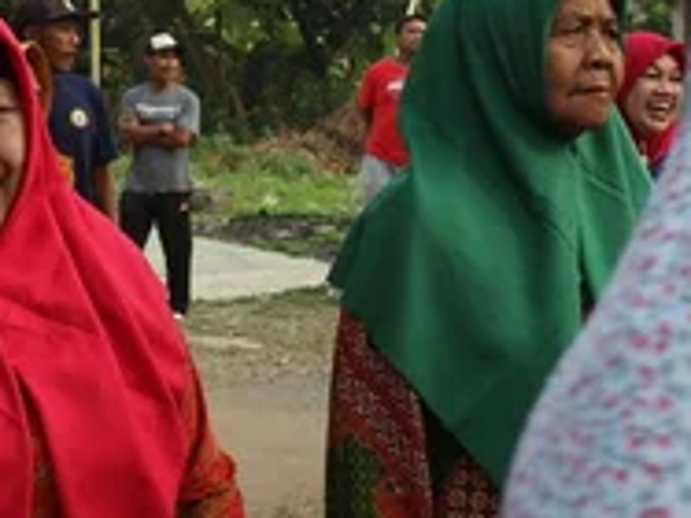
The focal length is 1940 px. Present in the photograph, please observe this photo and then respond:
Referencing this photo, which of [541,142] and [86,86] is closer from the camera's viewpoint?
[541,142]

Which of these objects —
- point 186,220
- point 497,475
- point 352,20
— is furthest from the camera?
point 352,20

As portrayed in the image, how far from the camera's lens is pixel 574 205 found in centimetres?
300

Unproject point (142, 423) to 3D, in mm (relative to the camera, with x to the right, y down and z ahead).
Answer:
(-273, 220, 2595)

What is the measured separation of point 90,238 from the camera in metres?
2.77

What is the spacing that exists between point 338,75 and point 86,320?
101 ft

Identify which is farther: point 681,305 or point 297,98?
point 297,98

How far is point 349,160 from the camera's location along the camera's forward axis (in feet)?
94.4

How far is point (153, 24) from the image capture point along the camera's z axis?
3207cm

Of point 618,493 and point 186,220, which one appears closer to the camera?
point 618,493

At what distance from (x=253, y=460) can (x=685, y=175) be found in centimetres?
703

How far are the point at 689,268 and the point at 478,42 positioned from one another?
2.06 metres

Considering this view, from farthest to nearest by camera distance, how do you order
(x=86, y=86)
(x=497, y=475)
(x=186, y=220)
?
(x=186, y=220), (x=86, y=86), (x=497, y=475)

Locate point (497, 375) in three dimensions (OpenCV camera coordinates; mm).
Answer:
(219, 169, 2827)

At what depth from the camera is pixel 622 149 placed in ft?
10.5

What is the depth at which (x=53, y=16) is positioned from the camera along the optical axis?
24.4 feet

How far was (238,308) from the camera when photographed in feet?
40.7

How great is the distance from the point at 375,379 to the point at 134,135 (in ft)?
28.6

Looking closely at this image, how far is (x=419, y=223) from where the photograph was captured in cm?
290

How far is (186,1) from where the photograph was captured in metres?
30.0

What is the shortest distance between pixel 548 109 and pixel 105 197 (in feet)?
23.1

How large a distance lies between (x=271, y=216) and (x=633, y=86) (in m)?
15.2

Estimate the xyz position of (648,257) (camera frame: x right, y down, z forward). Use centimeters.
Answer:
(16, 0, 103)
